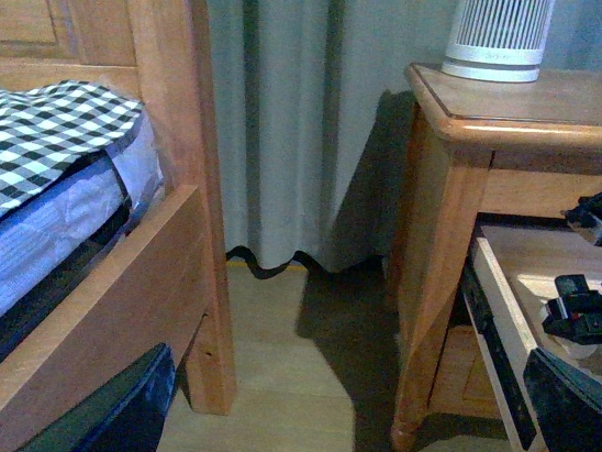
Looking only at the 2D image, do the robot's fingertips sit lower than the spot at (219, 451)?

no

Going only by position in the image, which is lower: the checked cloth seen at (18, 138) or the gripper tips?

the gripper tips

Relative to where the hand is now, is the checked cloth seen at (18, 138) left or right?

left

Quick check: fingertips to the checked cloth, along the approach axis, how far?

9.5 inches

